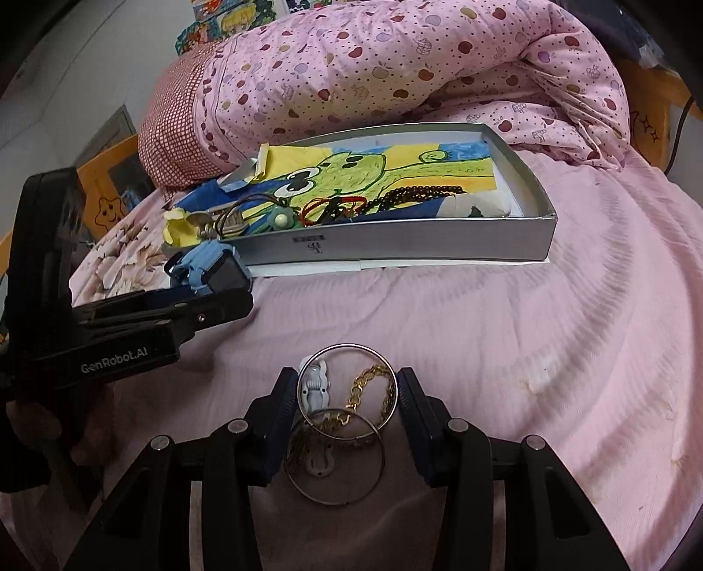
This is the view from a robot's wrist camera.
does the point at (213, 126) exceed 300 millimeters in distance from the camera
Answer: yep
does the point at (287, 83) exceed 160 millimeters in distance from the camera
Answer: yep
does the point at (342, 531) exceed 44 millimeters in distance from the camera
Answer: yep
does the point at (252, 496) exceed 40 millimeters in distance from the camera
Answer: yep
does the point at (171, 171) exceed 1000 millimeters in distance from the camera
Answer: nope
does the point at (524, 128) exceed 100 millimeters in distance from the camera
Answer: yep
